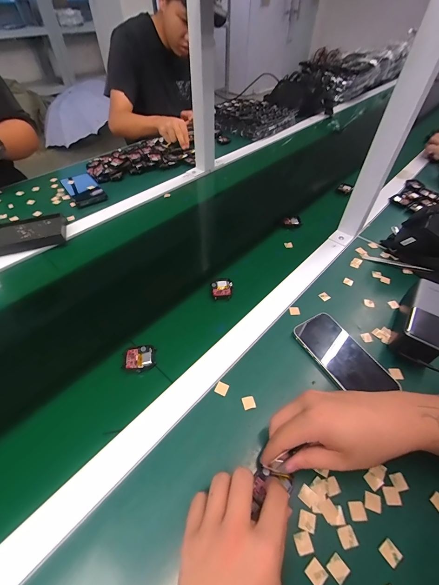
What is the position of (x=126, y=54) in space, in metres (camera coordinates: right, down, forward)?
(-0.344, -0.882, 0.996)

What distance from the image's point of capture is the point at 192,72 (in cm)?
62.4

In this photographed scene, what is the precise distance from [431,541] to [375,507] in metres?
0.053

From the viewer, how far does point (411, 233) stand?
488 millimetres

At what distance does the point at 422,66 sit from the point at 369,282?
0.319 m

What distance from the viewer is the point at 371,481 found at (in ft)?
0.971

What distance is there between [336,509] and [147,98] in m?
1.409

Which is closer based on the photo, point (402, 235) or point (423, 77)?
point (423, 77)

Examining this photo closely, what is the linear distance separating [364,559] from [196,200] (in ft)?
2.757

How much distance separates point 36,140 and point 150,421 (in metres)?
0.950

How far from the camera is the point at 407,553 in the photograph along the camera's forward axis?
25.9 centimetres

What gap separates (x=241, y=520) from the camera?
21.8 centimetres

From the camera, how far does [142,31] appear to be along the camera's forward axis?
3.284ft

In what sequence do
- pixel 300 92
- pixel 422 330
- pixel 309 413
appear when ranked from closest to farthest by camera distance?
pixel 309 413 → pixel 422 330 → pixel 300 92

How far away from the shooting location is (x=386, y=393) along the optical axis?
28.6 cm

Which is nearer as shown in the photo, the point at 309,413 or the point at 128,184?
the point at 309,413

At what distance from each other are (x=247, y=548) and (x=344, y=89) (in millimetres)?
1736

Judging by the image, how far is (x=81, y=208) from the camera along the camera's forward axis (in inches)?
25.48

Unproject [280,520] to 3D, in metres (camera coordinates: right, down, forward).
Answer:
(0.050, 0.188, 0.222)

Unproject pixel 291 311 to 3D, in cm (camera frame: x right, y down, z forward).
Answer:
(12.0, 3.2, 44.7)

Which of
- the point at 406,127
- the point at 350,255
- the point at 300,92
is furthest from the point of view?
the point at 300,92

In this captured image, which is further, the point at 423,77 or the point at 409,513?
the point at 423,77

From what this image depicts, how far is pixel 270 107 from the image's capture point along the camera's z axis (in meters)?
1.070
